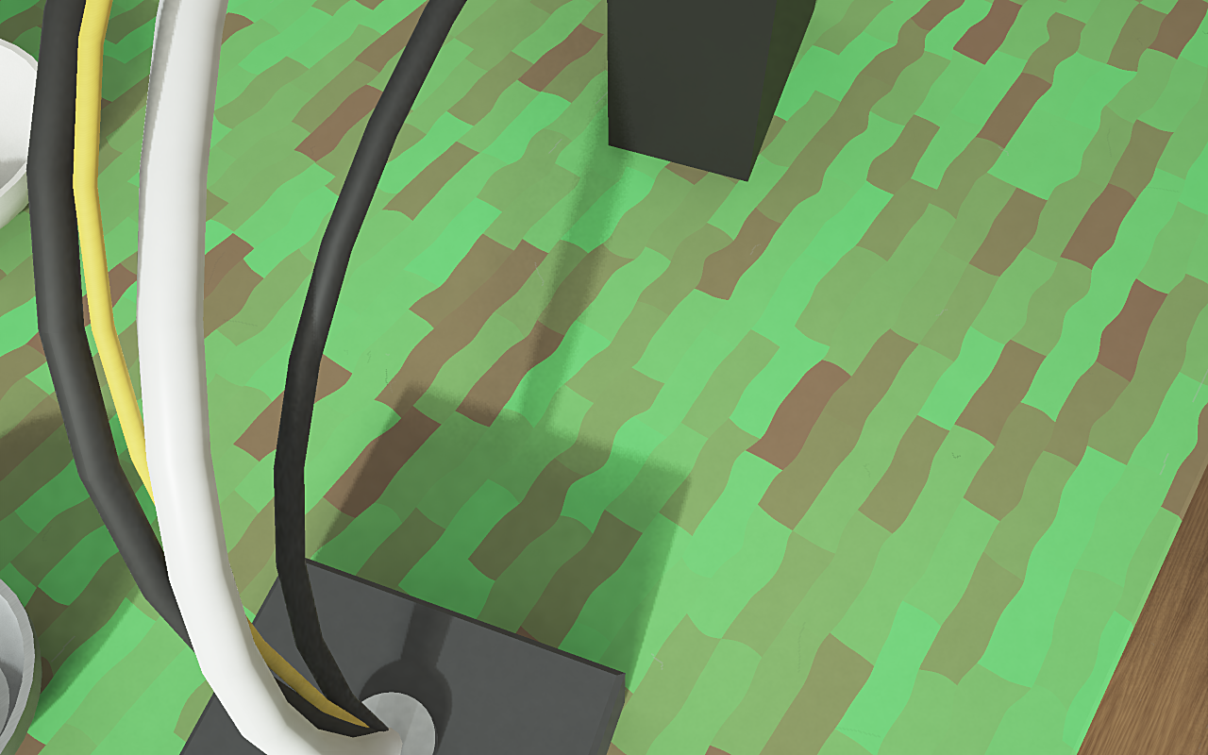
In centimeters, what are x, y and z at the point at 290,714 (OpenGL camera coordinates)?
(-6.6, -7.1, -21.9)

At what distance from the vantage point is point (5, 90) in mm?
456

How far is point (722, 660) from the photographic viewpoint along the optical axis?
33.9 centimetres

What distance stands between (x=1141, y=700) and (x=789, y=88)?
0.954m

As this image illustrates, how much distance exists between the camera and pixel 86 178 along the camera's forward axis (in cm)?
15.8

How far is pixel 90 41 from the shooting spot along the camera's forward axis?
0.153m

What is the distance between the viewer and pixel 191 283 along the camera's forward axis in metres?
0.174

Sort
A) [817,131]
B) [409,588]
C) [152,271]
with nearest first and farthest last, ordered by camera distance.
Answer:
[152,271], [409,588], [817,131]

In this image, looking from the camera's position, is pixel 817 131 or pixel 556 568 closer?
pixel 556 568

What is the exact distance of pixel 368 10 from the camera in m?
0.505

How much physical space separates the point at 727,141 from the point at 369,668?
9.86 inches

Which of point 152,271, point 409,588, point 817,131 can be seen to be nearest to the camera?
point 152,271

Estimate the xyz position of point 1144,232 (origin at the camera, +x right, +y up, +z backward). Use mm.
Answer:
(222, 60, -429)

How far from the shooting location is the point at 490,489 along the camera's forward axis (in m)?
0.372

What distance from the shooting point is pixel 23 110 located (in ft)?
1.488

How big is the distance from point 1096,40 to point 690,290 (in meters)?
0.243

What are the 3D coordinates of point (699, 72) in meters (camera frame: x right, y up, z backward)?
(0.037, 0.118, -0.402)

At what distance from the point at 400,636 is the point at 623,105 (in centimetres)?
23.7

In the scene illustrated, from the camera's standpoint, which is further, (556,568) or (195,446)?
(556,568)

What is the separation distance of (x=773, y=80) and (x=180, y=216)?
30.3cm

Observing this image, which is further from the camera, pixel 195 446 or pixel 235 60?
pixel 235 60

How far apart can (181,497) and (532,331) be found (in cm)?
23.4

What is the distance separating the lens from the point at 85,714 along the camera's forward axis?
33.2 centimetres
